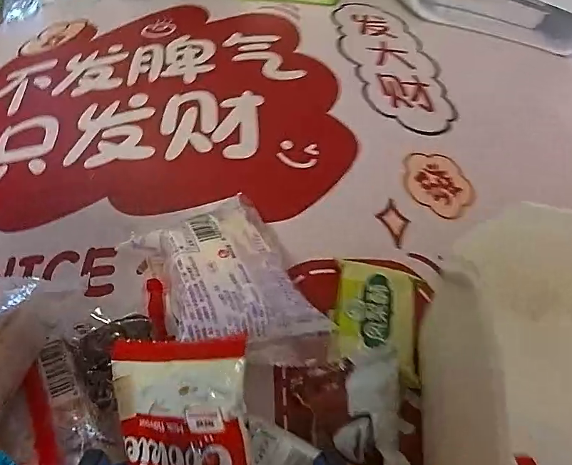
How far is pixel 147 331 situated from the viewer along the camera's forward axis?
185 millimetres

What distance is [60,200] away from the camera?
0.256 meters

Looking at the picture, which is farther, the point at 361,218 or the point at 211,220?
the point at 361,218

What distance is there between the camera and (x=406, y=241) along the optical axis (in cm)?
24.7

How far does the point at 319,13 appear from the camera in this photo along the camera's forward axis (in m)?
0.411

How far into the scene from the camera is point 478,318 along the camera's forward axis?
132 mm

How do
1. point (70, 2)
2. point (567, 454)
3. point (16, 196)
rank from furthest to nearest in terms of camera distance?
point (70, 2) > point (16, 196) > point (567, 454)

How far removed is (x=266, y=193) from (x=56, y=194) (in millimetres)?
136

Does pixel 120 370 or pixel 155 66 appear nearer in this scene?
pixel 120 370

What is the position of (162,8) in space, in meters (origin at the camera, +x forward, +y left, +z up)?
(0.419, 0.117, 0.252)

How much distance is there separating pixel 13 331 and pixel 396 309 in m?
0.178

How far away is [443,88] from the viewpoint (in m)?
0.345

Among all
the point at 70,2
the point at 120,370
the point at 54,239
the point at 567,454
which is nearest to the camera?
the point at 120,370

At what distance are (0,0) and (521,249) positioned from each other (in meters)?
0.609

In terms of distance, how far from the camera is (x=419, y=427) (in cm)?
18.6

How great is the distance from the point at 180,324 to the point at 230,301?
0.073 ft

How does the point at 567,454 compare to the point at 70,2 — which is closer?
the point at 567,454

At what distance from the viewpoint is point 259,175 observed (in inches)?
10.62

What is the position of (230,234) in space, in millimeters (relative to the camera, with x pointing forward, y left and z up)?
(201, 26, -1)

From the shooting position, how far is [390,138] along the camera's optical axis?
298 millimetres

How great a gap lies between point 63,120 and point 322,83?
0.201 metres

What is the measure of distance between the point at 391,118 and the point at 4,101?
0.327 m

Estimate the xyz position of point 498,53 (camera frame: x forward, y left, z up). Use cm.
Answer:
(40.3, -23.0, 20.4)
